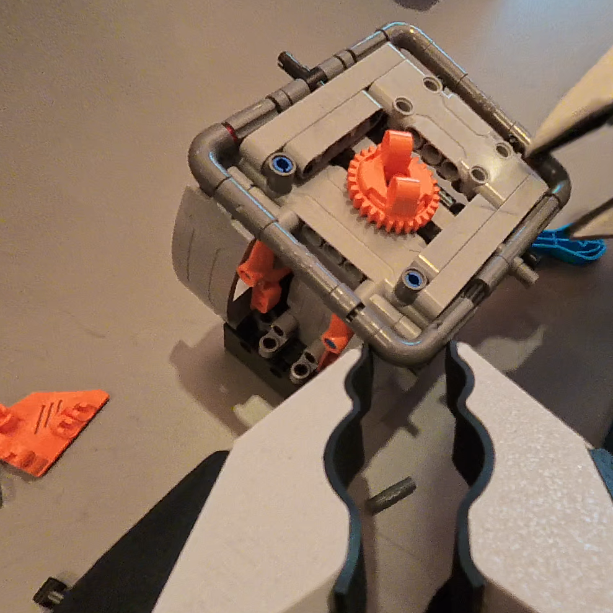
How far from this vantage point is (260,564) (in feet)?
0.227

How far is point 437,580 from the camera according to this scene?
0.197 m

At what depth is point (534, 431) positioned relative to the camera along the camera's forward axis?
8.8cm

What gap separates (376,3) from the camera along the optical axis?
357 mm

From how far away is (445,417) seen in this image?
0.767 ft

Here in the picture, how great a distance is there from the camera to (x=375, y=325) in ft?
0.438

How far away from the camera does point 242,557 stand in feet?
0.232

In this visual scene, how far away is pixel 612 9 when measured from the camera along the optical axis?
0.409 m
